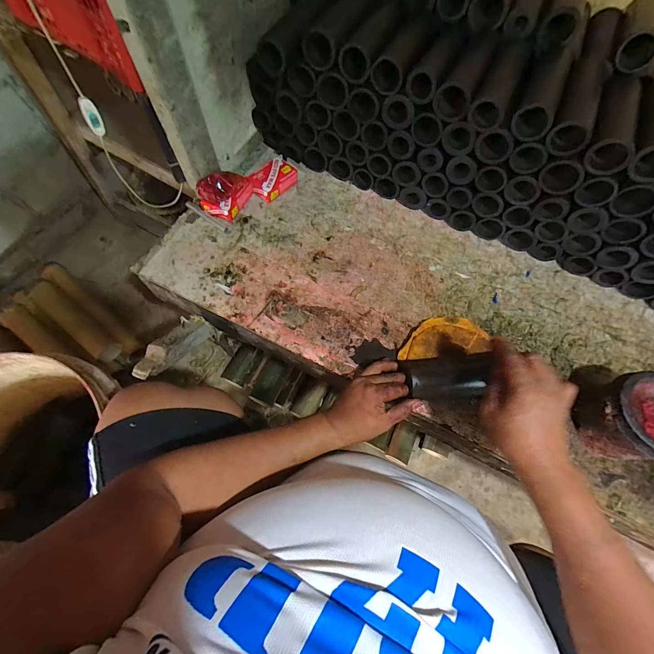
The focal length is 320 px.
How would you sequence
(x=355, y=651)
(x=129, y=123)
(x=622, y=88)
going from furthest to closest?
(x=129, y=123), (x=622, y=88), (x=355, y=651)

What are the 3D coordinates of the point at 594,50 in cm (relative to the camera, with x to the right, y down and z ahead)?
(41.7, -43.2, 50.2)

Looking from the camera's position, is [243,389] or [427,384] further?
[243,389]

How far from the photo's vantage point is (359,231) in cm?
64.3

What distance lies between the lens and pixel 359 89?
0.528 meters

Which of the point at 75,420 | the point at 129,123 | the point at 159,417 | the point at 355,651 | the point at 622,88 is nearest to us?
the point at 355,651

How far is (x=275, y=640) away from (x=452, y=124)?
641 millimetres

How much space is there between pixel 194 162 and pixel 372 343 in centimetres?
44.7

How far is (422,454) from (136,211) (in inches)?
53.30

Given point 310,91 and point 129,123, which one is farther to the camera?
point 129,123

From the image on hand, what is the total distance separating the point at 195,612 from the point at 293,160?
2.435 ft

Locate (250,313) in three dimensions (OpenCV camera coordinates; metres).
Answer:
(-0.132, -0.023, 0.548)

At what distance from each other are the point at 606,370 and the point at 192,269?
2.397 feet

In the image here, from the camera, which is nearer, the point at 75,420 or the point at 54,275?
the point at 75,420

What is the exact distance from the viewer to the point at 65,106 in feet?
3.042

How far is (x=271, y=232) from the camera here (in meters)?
0.628

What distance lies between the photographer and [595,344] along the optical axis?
21.80 inches

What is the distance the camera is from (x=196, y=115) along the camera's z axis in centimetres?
52.6

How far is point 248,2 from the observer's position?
0.530 meters

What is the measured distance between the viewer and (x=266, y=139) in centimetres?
73.1

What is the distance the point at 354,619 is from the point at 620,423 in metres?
0.411

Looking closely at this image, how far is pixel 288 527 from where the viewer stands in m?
0.301

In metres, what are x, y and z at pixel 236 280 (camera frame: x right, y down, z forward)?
(-0.163, -0.083, 0.574)
